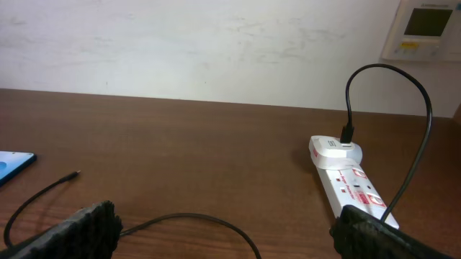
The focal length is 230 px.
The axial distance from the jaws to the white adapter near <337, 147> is 0.24 meters.
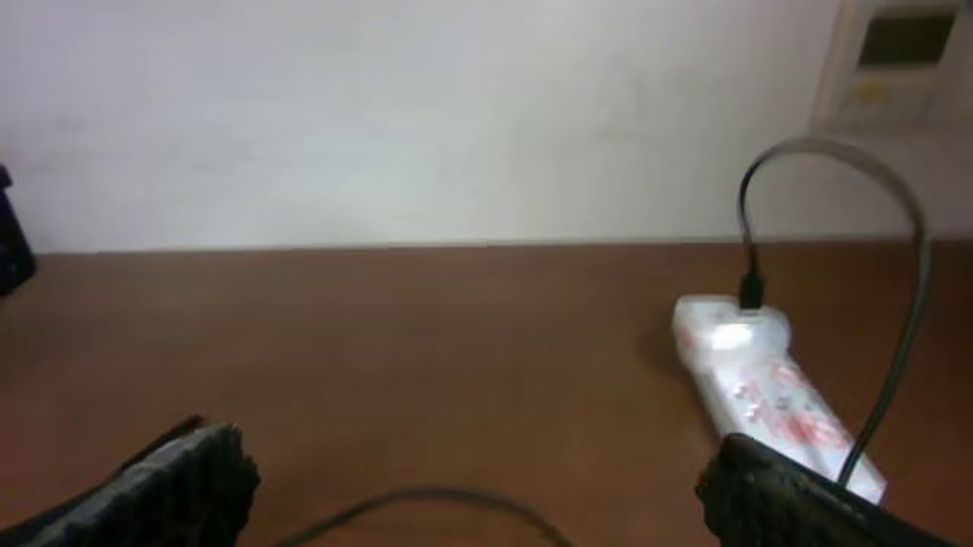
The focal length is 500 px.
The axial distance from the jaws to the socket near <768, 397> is 0.19 meters.
